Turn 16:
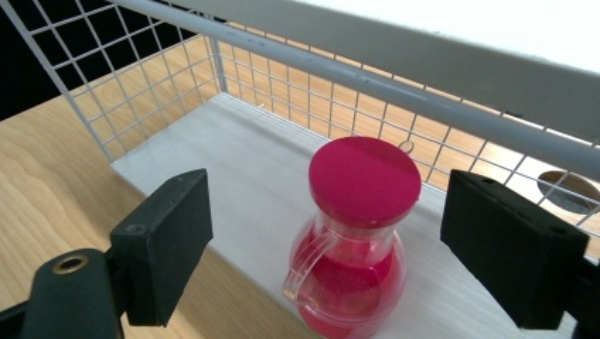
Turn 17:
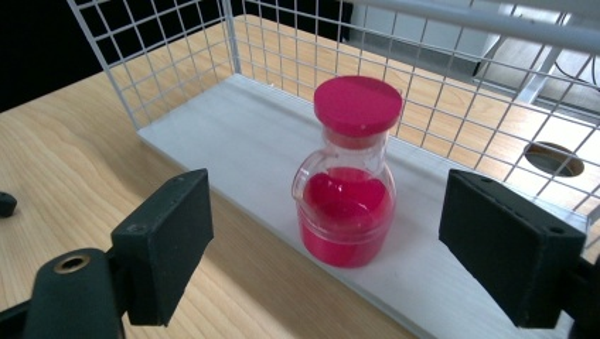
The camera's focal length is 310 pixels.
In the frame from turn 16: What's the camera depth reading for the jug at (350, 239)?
12.2 centimetres

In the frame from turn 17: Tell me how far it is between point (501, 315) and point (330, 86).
17.6 centimetres

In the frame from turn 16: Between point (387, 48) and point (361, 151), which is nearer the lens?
point (387, 48)

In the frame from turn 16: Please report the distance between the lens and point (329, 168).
12.2 centimetres

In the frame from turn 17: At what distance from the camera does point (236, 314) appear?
21.1 centimetres

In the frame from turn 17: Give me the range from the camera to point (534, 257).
6.5 centimetres

